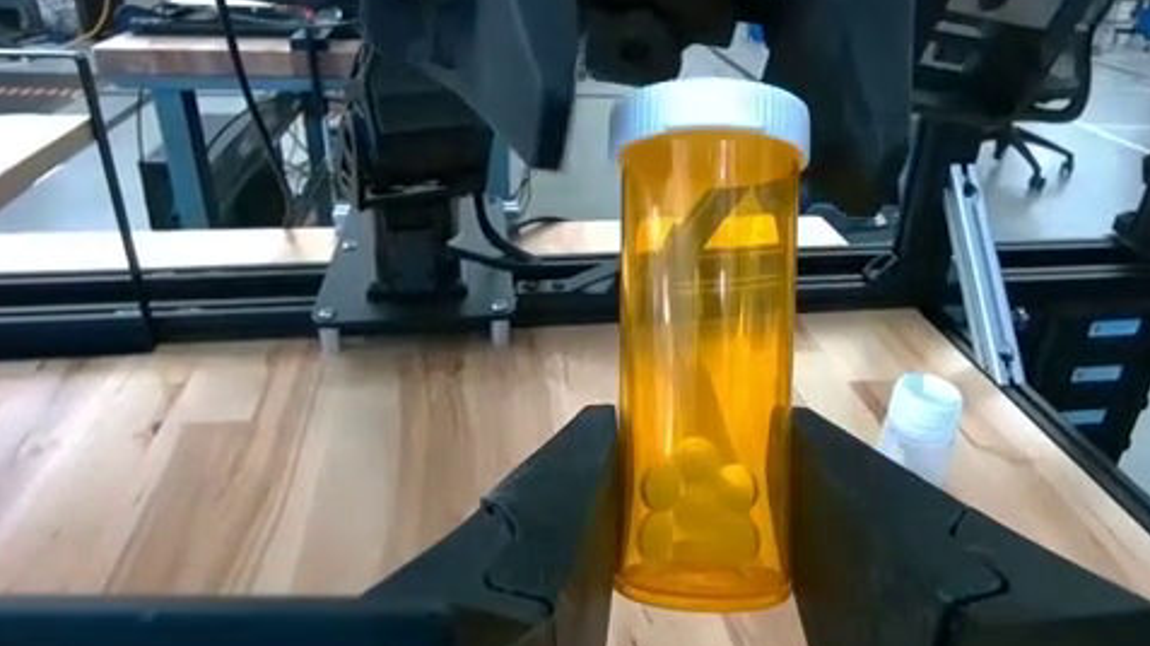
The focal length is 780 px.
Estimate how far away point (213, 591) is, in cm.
32.0
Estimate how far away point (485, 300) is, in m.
0.507
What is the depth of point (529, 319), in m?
0.525
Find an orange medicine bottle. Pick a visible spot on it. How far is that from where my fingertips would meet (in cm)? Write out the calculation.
Where the fingertips would meet: at (711, 446), depth: about 11.0 cm
Orange medicine bottle: at (712, 133), depth: about 9.4 cm
Ahead = object depth - fingertip depth = 9.4 - 11.0 = -1.6 cm
Right of the fingertips: about -0.1 cm
Down from the fingertips: about -4.0 cm
Distance = sqrt(ahead^2 + right^2 + down^2) = sqrt((-1.6)^2 + (-0.1)^2 + (-4.0)^2) = 4.3 cm
